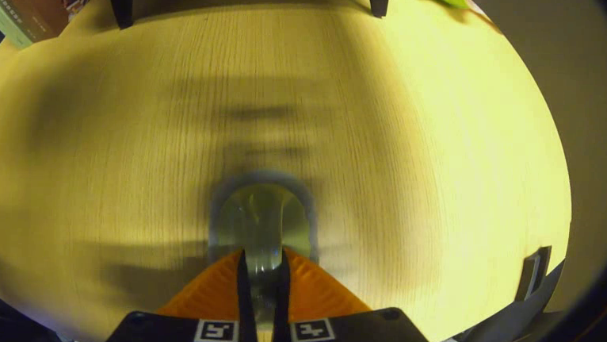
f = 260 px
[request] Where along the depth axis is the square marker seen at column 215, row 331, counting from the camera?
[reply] Around 0.067 m.
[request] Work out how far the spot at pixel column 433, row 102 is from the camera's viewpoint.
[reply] Roughly 0.243 m from the viewpoint.
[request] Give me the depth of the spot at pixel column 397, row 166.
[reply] It's 0.218 m away.
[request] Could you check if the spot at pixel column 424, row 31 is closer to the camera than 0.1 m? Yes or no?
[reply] No
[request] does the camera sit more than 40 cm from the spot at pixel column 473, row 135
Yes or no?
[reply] No
